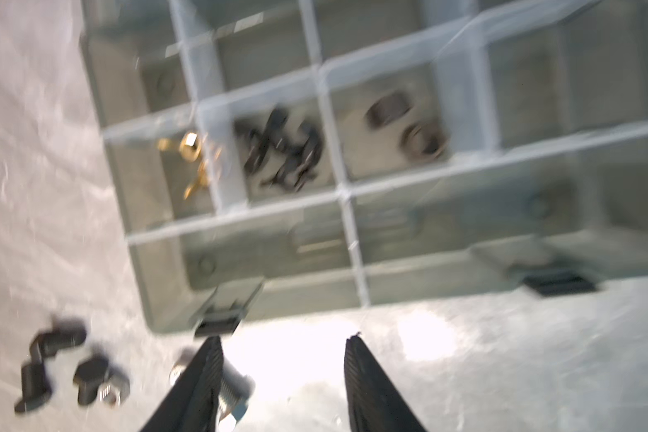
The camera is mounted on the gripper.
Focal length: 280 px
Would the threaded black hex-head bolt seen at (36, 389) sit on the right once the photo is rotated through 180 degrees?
yes
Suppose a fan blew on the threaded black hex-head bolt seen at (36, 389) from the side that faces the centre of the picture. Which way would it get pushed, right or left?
left
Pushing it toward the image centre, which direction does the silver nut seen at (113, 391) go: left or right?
right
